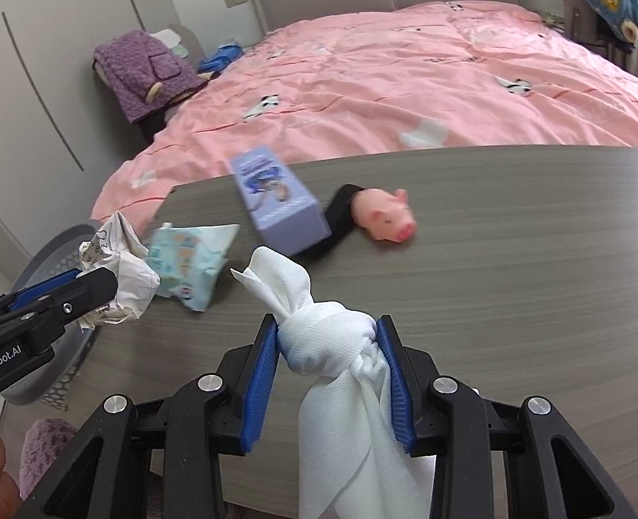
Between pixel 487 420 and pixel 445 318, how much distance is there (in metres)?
0.123

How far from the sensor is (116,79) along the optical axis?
43.24 inches

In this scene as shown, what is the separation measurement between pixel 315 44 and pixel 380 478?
1388 millimetres

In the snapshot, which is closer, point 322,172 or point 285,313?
point 285,313

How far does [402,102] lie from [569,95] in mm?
335

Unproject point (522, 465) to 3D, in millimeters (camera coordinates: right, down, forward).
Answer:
(46, 49, 52)

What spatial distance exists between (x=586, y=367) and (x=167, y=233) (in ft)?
1.043

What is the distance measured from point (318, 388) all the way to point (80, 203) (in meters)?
1.634

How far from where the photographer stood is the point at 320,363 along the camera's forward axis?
0.103m

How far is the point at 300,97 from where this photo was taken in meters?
0.655

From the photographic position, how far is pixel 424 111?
0.457 meters

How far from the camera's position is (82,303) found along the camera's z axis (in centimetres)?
12.9

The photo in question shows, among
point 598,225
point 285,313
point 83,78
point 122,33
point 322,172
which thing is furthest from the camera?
point 122,33

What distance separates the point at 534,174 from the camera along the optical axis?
236 mm

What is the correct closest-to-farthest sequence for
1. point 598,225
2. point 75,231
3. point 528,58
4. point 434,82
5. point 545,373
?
point 545,373
point 598,225
point 75,231
point 434,82
point 528,58

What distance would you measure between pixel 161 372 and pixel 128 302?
7.4 cm

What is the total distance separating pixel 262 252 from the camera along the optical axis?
122 millimetres

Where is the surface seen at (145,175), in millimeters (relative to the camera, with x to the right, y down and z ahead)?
(-372, -175, 600)

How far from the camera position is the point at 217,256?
23.4 cm

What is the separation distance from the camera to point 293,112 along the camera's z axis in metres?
0.615

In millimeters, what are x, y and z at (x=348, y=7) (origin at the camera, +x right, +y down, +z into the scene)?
(179, -1613, 1595)

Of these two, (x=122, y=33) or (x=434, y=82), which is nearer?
(x=434, y=82)

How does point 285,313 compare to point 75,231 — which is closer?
point 285,313
